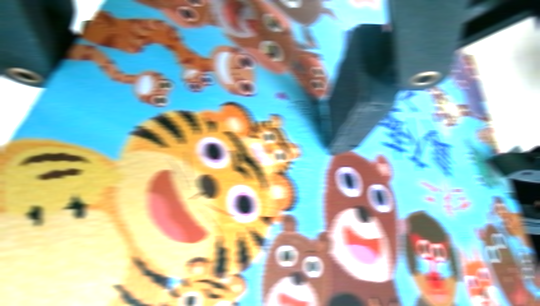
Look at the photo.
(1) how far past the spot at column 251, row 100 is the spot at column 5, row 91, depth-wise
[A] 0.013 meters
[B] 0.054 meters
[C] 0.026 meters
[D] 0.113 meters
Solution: [D] 0.113 meters
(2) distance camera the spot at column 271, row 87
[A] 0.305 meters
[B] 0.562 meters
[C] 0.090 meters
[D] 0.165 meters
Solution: [C] 0.090 meters
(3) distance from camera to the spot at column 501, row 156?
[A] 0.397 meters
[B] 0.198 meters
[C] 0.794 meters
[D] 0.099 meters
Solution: [B] 0.198 meters
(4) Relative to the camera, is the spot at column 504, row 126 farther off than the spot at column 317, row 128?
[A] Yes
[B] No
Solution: [A] Yes
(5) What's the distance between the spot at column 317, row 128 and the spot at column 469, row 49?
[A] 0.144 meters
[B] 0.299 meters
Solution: [B] 0.299 meters
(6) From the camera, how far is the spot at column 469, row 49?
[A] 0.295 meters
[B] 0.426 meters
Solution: [A] 0.295 meters
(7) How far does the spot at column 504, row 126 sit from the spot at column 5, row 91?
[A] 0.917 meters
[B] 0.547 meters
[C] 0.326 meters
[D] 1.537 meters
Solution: [B] 0.547 meters
